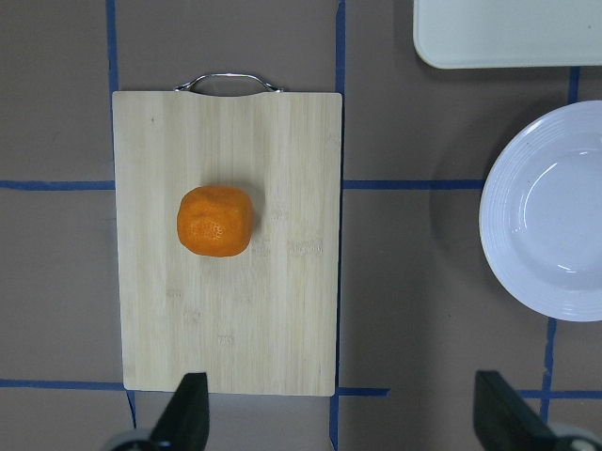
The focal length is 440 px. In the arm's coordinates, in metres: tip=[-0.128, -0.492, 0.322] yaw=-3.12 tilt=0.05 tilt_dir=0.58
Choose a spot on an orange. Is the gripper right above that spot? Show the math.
Orange: at (216, 221)
Going straight down, the gripper lands at: (327, 241)
Offset right in the image ≈ -0.104 m
Offset up in the image ≈ 0.030 m
Image right, in the arm's axes = (cos(yaw), sin(yaw)) = (cos(-3.12), sin(-3.12)) = (-1.000, -0.022)
Image up, in the arm's axes = (-sin(yaw), cos(yaw)) = (0.022, -1.000)
Move = offset right × image right + offset up × image up = -0.104 × (-1.000, -0.022) + 0.030 × (0.022, -1.000) = (0.105, -0.028) m
Goal = tip + move = (-0.128, -0.492) + (0.105, -0.028) = (-0.023, -0.520) m
Length of the move = √(0.105² + (-0.028)²) = 0.109 m
Lined up (within 0.02 m)? 0.109 ≥ 0.02, so no
